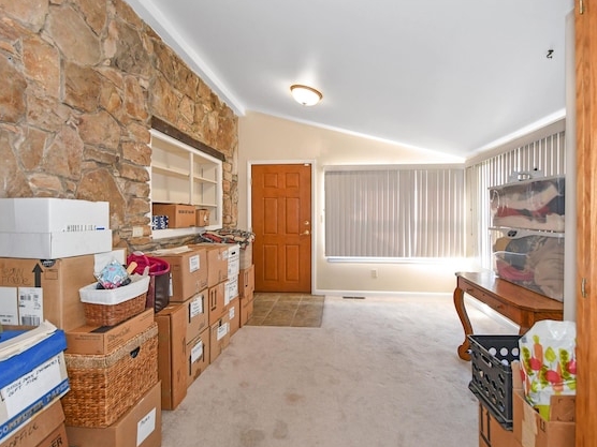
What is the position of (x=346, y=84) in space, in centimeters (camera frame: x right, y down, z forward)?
(47, -137, 307)

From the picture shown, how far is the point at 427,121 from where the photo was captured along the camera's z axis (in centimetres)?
354

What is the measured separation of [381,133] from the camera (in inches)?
176

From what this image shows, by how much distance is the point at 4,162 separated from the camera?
143cm

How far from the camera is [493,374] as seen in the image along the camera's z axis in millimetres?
1549

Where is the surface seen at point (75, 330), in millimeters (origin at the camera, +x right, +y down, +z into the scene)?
(-986, 474, 1351)

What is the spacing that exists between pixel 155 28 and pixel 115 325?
2398 millimetres

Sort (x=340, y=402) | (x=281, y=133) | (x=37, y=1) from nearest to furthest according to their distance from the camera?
(x=37, y=1), (x=340, y=402), (x=281, y=133)

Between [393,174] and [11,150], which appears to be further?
[393,174]

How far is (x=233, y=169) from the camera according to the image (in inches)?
187

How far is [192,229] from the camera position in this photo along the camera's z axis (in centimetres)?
340

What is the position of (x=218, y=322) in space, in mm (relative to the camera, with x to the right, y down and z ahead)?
(-738, 907, 2845)

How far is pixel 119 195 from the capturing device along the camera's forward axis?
7.25 ft

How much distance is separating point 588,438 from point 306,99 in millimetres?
3361

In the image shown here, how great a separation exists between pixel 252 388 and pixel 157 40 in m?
2.94

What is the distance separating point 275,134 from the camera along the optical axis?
4904 mm

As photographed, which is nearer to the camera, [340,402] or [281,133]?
[340,402]

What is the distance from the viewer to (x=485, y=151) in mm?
3946

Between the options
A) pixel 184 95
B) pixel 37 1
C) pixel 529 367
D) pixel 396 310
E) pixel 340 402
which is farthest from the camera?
pixel 396 310

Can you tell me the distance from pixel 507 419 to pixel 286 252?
3.75 meters

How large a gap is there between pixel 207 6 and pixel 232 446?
286cm

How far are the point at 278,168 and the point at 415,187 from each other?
6.82 feet

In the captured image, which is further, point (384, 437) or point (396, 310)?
point (396, 310)
